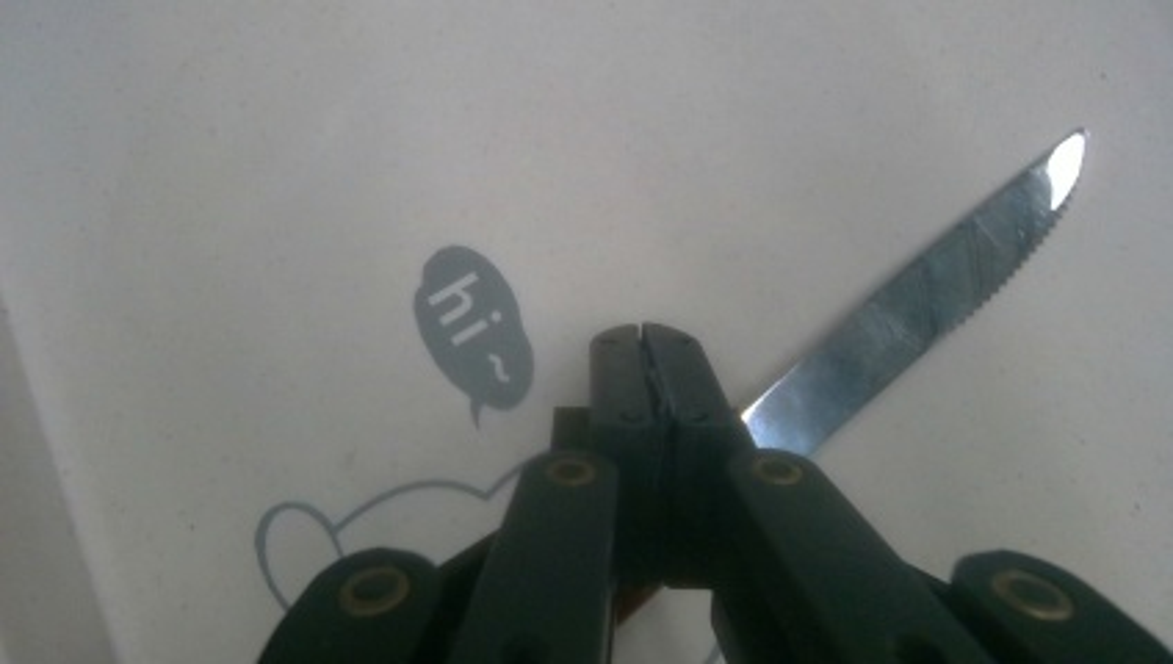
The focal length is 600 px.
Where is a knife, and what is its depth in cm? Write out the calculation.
Position in the image: (964, 269)
Edges: (904, 270), (953, 326)
Span in pixels = sqrt((953 - 904)^2 + (326 - 270)^2) = 74 px
Physical span: about 1.5 cm
Distance from the camera = focal length * physical span / span in pixels = 600 * 1.5 / 74 = 12.2 cm
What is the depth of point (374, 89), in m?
0.122
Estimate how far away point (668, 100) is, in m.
0.124
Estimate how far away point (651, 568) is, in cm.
7.7
